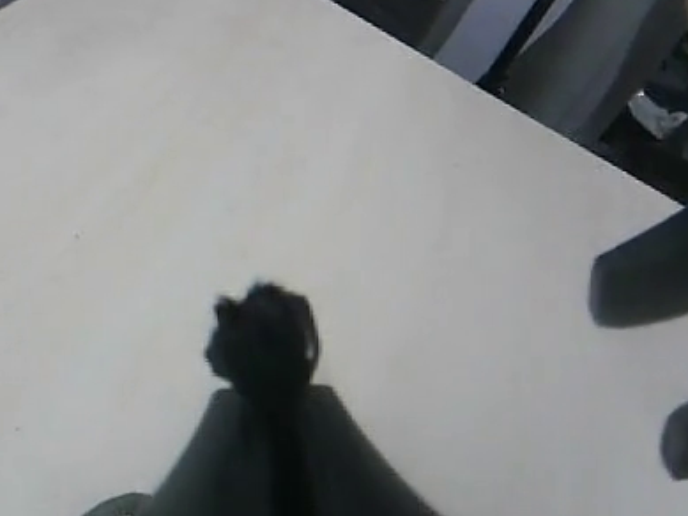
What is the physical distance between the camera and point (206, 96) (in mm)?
690

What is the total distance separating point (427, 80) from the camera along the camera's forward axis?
2.988 ft

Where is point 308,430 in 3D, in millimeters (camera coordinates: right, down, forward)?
(-4, 20, 100)

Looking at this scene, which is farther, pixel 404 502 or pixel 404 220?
pixel 404 220

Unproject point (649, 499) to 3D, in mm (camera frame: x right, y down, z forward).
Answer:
(198, 158, 592)

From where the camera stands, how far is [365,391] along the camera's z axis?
1.752 feet

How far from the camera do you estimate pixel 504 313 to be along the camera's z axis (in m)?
0.67

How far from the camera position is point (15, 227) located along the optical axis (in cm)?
49.3

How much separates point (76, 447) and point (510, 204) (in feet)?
1.63

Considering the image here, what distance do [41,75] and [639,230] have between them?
0.58 m

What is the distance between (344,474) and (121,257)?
44.8cm

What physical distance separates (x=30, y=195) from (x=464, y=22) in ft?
2.30

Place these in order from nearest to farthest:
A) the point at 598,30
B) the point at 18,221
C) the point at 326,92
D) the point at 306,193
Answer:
the point at 18,221, the point at 306,193, the point at 326,92, the point at 598,30

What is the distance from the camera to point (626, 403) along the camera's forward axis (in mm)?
658

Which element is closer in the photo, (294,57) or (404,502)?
(404,502)

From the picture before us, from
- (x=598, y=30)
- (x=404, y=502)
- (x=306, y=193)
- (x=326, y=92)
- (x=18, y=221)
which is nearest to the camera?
(x=404, y=502)

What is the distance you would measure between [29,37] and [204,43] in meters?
0.16

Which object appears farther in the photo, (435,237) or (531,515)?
(435,237)

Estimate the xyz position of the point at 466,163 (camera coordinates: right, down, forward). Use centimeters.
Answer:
(11.2, -8.7, 81.5)

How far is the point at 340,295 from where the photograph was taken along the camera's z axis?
0.59 m

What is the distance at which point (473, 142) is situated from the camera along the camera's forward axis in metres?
0.85

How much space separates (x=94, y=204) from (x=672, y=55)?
1.92 meters

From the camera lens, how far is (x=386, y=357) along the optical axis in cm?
56.4
